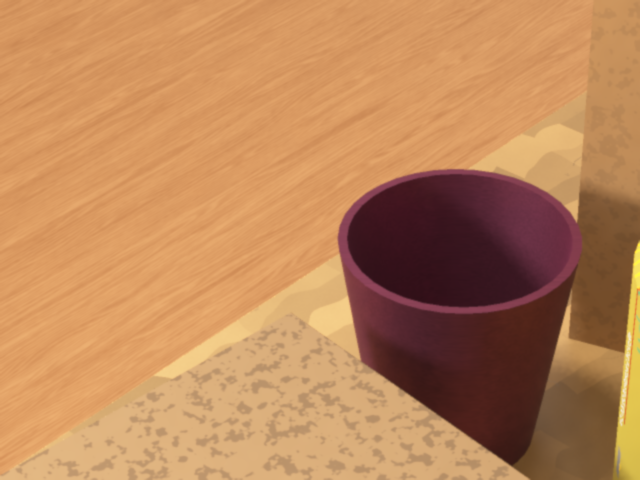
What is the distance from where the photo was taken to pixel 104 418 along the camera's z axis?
55.7cm

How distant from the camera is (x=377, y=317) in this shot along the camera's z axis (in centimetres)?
59.7

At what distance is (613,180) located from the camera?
64.8 cm

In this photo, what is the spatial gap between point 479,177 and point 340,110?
1.51 m

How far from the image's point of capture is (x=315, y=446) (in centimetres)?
54.6

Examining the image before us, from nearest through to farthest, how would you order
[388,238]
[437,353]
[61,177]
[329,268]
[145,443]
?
[145,443]
[437,353]
[388,238]
[329,268]
[61,177]

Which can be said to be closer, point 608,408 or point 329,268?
point 608,408

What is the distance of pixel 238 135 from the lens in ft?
6.91

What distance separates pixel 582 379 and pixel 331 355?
134 mm

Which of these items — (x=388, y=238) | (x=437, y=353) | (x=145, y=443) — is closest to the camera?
(x=145, y=443)

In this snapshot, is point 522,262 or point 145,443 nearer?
point 145,443

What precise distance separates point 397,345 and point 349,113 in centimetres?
154.7

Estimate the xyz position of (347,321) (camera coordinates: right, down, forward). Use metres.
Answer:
(0.010, 0.030, 0.705)

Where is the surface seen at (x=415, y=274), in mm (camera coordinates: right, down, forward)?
(32, 12, 654)

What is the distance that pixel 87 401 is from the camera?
5.757 feet

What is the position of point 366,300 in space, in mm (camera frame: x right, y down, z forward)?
(14, 19, 597)

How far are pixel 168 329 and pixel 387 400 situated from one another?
1286 mm

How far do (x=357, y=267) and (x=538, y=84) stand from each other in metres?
1.61

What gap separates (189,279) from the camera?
1899 millimetres

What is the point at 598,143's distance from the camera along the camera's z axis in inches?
25.30

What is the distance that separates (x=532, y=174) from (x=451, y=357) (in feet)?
0.66

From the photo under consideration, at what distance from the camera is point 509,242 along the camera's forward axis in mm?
644
